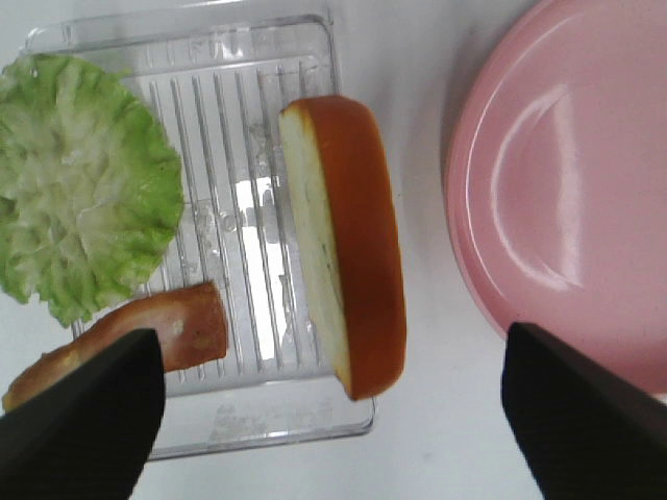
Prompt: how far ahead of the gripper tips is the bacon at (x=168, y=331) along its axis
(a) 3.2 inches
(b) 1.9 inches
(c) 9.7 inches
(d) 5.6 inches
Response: d

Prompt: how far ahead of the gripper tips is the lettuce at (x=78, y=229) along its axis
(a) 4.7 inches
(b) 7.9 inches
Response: a

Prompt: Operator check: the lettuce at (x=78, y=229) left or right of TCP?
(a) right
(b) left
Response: b

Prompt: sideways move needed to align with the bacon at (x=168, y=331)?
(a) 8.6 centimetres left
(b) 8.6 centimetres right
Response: a

